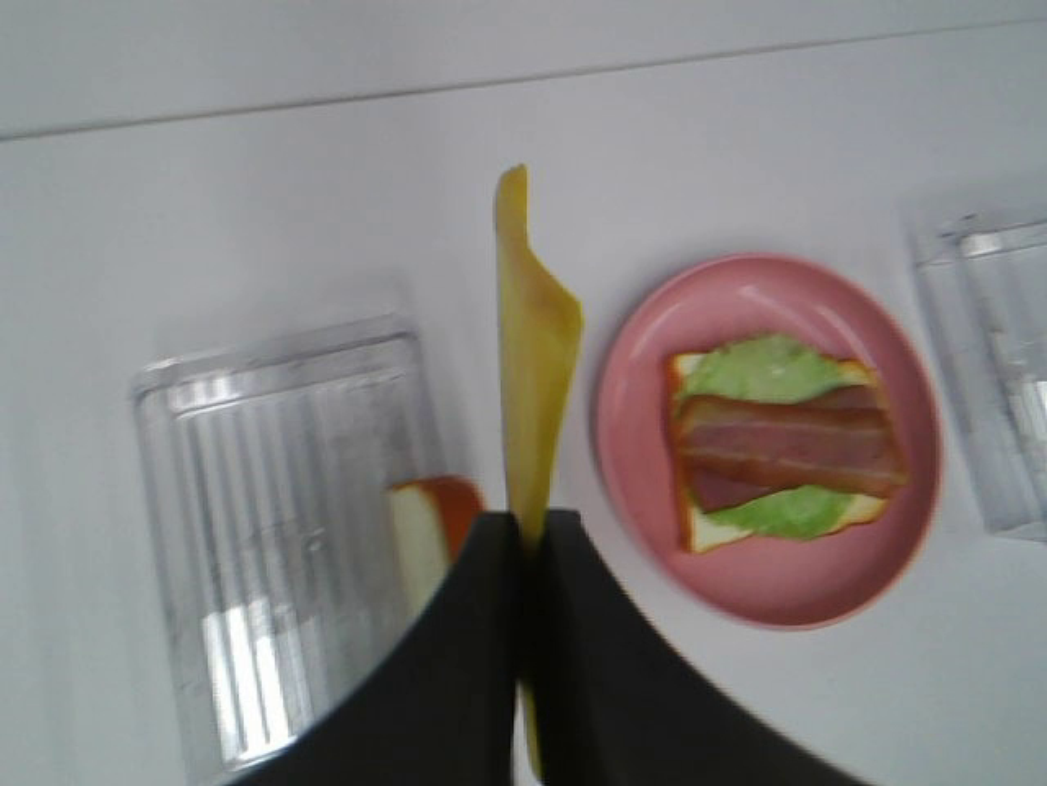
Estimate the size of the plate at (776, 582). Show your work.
True size ≈ 20.6 cm
Edge pixels: (641, 306), (903, 569)
Size in the image = √((903 − 641)² + (569 − 306)²) = 371 px
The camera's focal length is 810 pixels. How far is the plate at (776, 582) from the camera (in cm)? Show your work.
Distance = focal length × true size ÷ size in the image = 810 × 20.6 ÷ 371 = 45.0 cm
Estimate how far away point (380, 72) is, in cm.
47.9
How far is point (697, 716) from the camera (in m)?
0.069
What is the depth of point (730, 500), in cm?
43.6
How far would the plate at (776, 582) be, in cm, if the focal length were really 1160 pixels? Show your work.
Distance = focal length × true size ÷ size in the image = 1160 × 20.6 ÷ 371 = 64.4 cm
